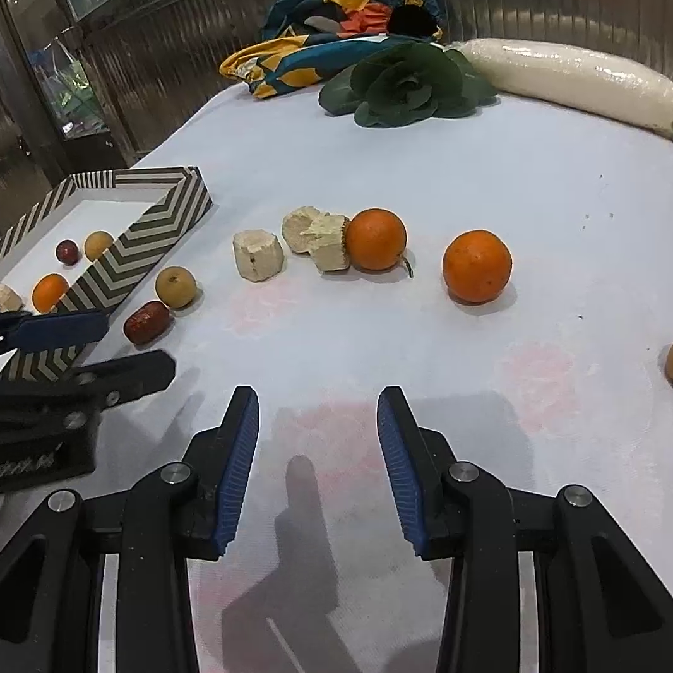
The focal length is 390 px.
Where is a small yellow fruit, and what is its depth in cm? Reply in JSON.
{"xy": [176, 289], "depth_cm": 21.1}
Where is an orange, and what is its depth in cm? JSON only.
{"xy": [478, 261], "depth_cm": 16.0}
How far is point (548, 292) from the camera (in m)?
0.17
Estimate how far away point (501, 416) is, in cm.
13.8
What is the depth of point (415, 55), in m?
0.30
